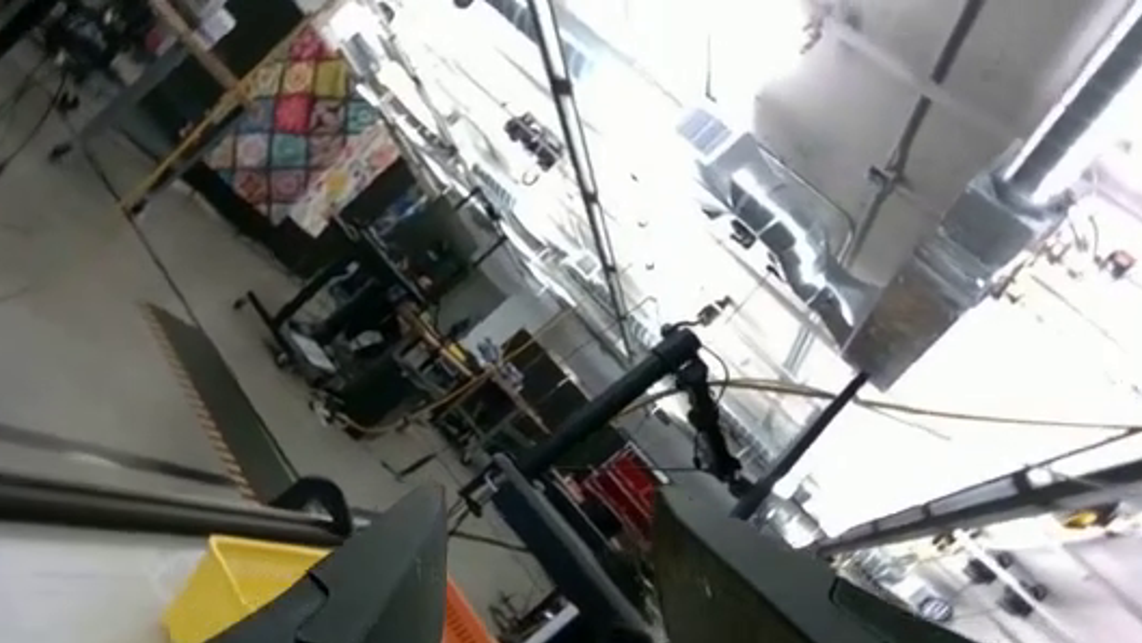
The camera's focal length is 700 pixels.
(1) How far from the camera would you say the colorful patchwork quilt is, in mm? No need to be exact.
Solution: 4741 mm
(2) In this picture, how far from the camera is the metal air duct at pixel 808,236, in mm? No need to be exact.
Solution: 3728 mm
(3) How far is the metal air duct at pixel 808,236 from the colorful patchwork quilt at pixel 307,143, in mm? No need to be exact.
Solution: 3229 mm
